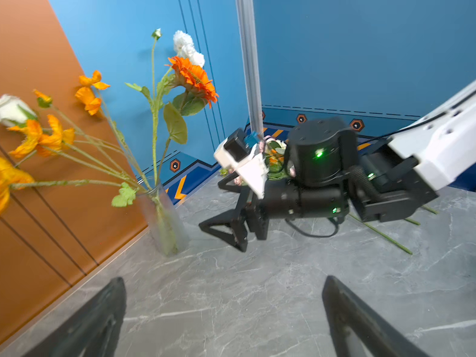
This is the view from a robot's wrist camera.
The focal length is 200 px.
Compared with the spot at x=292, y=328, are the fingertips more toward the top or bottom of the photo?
top
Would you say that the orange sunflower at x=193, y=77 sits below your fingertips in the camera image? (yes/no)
no
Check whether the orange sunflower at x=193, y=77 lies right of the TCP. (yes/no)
no
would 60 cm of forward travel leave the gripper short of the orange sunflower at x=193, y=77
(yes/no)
no
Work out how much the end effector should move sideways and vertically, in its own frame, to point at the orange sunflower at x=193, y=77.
left by 5.2 cm / up by 6.6 cm
